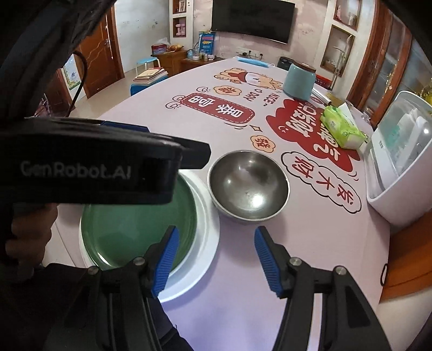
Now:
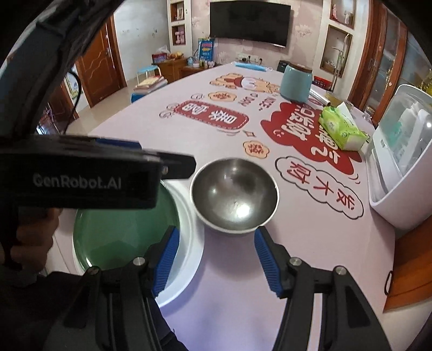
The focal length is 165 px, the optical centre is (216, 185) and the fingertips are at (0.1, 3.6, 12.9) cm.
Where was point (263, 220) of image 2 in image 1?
[275, 211]
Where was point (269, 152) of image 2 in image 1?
[275, 146]
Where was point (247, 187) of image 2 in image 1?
[261, 179]
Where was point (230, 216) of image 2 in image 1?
[245, 205]
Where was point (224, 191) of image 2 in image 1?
[239, 181]
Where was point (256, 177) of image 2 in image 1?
[268, 169]
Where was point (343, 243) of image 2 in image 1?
[343, 235]
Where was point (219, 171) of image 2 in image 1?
[234, 162]
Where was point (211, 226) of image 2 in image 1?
[229, 213]
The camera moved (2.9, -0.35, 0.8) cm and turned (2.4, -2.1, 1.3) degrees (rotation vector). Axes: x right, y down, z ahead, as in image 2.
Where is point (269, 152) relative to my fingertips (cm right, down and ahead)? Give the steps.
In image 1: (275, 146)
Lens distortion: too large to triangulate
Depth: about 32.5 cm
Right of the camera: about 10.9 cm
Down from the camera: about -7.0 cm
From the fingertips = (right, down, depth) - fingertips = (10.9, -7.0, 32.5) - (0.1, 3.6, 12.9) = (10.8, -10.6, 19.6) cm
Between the fingers? no
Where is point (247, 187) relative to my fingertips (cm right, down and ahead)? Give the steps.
In image 1: (261, 179)
Lens distortion: small
With the camera's turn undone = (261, 179) rotated by (-2.4, 2.1, -1.3) degrees = (267, 185)
Parallax in x = 267 - 247 = 20 px
Pixels from centre = 267 - 216 = 51 px
Depth = (focal length * move right - pixels from centre * move ahead) / parallax = (165 * 2.9 - 51 * 0.8) / 20 = (478.5 - 40.8) / 20 = 437.7 / 20 = 21.9 cm
Right of the camera = (x - centre x) * depth / focal length = (247 - 216) * 21.9 / 165 = 4.1 cm
Down from the camera = (y - centre y) * depth / focal length = (187 - 185) * 21.9 / 165 = 0.3 cm
From the fingertips = (right, down, depth) - fingertips = (4.1, 0.3, 21.9) - (0.1, 3.6, 12.9) = (4.0, -3.3, 9.0) cm
Between the fingers? no
